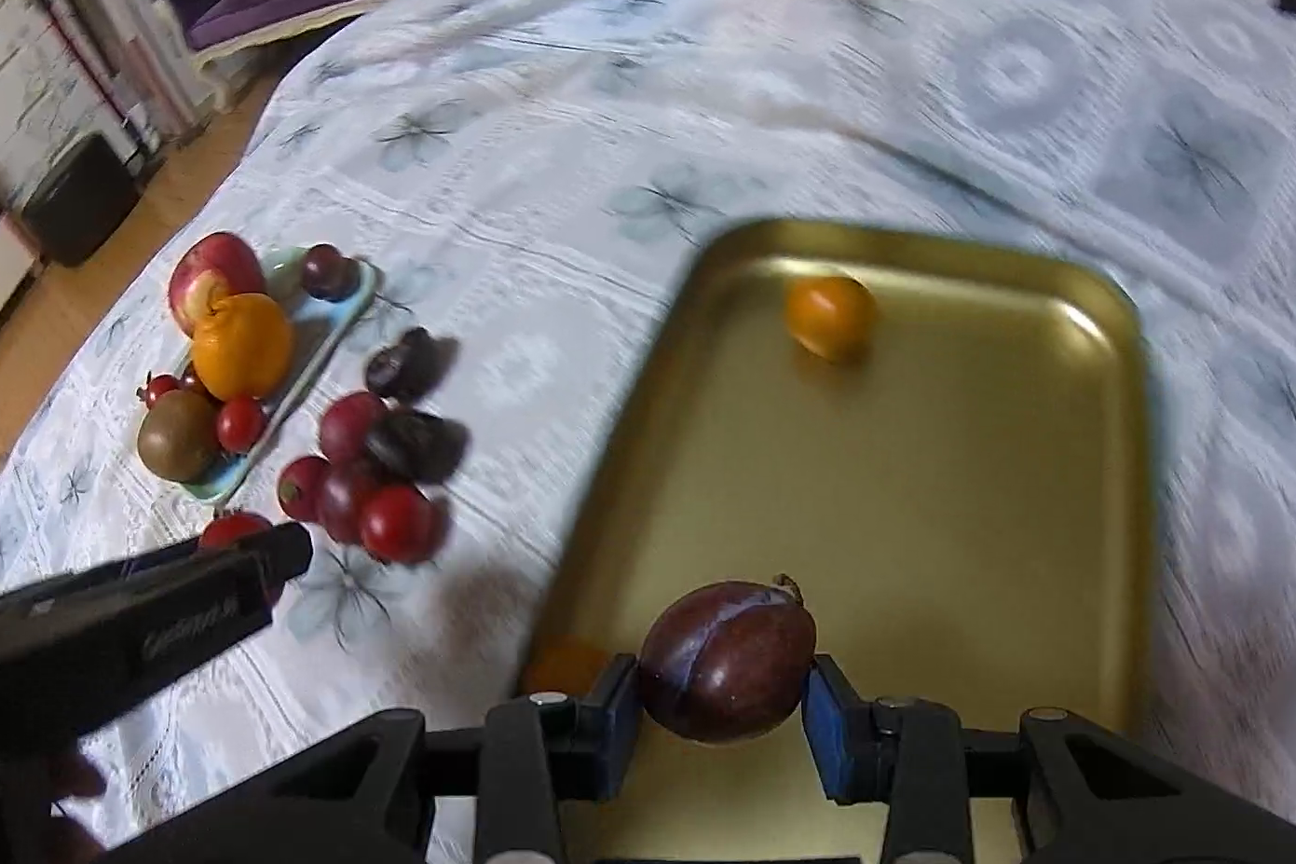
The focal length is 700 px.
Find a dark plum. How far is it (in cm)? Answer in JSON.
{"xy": [728, 661], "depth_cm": 13.0}
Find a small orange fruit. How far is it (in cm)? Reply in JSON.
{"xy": [828, 316], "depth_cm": 29.2}
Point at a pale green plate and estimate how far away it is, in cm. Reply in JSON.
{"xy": [344, 328], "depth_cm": 38.2}
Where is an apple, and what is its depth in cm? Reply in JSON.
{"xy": [213, 277], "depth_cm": 34.3}
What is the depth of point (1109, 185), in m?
0.352
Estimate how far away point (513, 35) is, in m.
0.560
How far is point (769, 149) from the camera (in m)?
0.390
